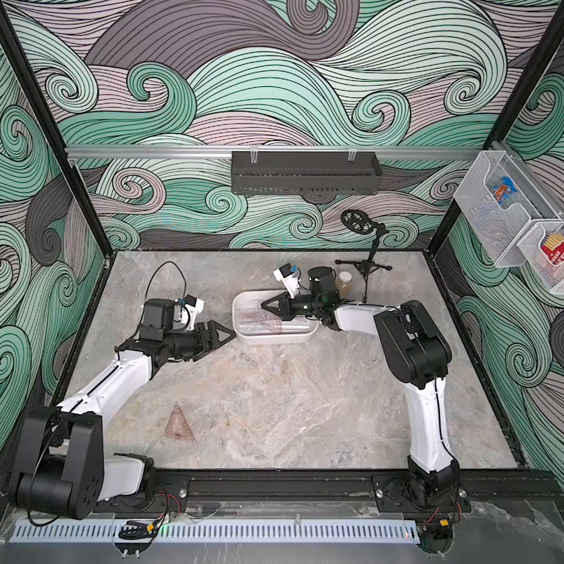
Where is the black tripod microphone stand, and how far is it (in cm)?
(360, 222), 98.0 cm
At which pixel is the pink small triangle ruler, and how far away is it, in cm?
(178, 426), 84.6 cm
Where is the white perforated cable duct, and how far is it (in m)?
(380, 528), 0.711 m
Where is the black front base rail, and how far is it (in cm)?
(499, 487), 76.6 cm
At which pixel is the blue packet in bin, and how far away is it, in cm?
(501, 193), 85.7 cm
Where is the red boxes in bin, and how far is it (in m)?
(557, 248), 0.677 m
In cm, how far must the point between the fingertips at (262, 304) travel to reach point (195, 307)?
23.6
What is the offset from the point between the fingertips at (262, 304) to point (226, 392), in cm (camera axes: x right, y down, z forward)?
-9.5, 22.5, -8.6
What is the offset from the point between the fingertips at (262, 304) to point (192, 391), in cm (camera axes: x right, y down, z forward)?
-18.5, 22.3, -8.4
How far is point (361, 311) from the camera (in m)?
0.71
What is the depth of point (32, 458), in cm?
42.0
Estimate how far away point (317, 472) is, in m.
0.78
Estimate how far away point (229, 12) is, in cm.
74.0
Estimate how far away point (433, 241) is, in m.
1.24
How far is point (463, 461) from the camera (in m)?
0.79
